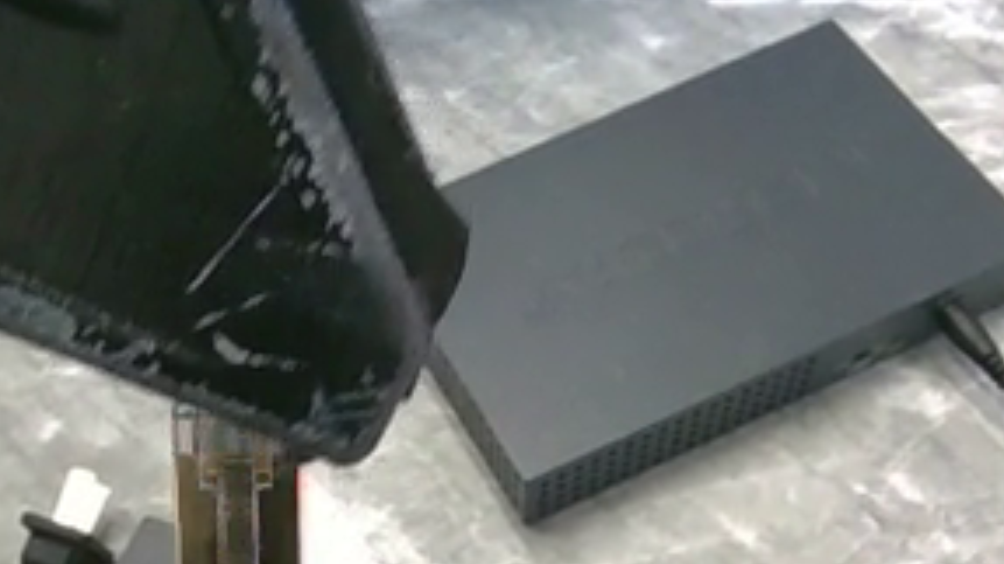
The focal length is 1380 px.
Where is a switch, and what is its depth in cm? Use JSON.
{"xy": [729, 267], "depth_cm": 37.3}
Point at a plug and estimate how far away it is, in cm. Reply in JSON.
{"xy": [236, 530], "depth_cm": 12.4}
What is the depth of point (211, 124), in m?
0.09
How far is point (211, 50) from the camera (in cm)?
9.1
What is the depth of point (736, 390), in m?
0.36
